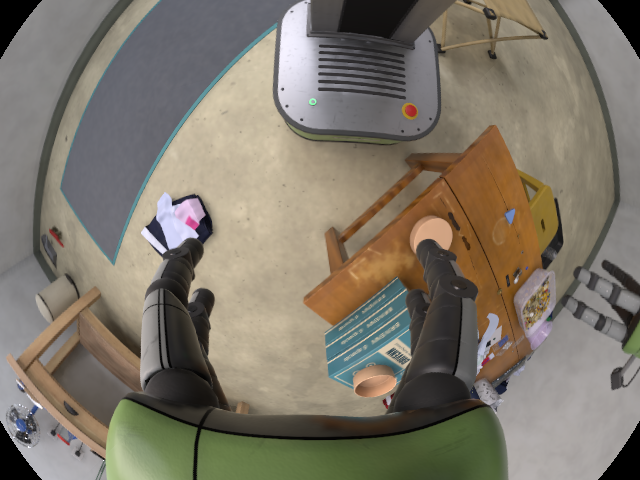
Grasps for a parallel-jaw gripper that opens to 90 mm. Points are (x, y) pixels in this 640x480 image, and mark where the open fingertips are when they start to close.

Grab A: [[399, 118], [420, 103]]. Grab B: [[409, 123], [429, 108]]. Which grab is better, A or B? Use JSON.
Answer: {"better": "A", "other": "slips"}

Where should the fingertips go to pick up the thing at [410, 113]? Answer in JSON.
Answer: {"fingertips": [[405, 101], [416, 120]]}

